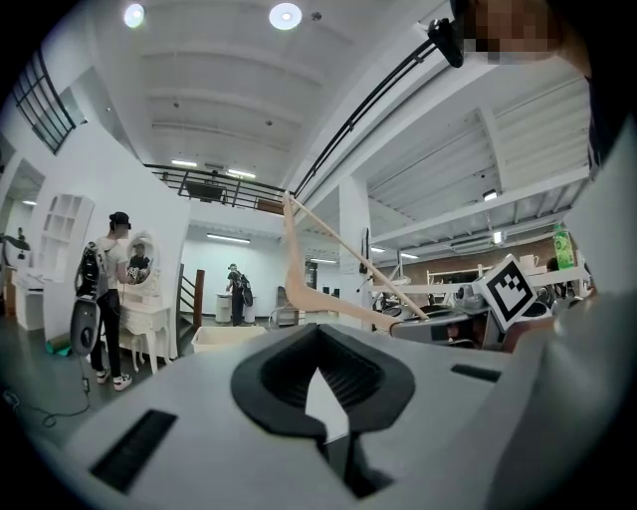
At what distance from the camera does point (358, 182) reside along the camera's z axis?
1.584 metres

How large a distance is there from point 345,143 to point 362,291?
5.349 feet

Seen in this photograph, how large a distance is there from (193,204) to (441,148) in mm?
4533

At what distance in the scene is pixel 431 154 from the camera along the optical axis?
1.335 m

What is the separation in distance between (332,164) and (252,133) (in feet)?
15.539

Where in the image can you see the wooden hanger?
(299, 250)

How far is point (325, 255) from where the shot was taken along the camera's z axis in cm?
572.6

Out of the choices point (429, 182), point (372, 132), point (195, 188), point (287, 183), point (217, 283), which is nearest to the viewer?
point (372, 132)

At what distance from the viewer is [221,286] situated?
12.882 feet

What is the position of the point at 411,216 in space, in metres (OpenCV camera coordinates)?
(2.043, -0.780, 2.894)

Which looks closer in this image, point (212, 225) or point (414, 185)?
point (414, 185)

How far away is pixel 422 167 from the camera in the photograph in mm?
1565

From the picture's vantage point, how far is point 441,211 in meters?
2.507

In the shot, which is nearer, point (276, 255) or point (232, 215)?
point (232, 215)

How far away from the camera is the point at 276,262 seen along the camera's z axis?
15.830 ft

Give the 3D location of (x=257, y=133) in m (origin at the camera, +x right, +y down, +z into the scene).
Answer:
(-2.138, -4.236, 4.313)

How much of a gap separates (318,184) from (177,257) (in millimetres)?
2170

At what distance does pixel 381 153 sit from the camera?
1224 millimetres
